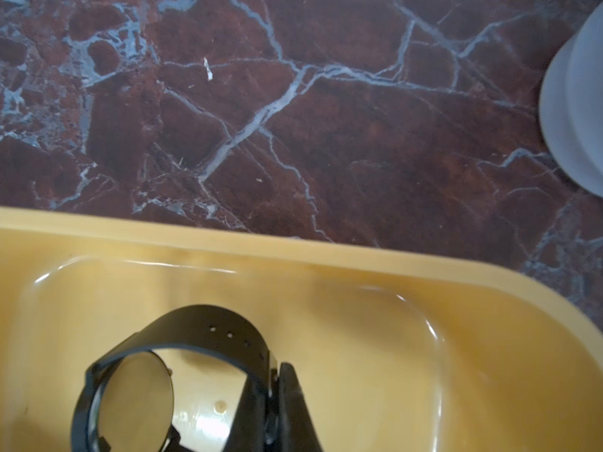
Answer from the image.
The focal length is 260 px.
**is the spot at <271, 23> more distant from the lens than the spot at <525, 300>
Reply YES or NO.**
YES.

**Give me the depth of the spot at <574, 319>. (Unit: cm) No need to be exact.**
8

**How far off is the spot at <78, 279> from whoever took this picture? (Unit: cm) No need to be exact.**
12

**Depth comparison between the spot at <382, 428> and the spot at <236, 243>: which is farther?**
spot at <382, 428>

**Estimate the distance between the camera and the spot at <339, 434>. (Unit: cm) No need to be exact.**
13

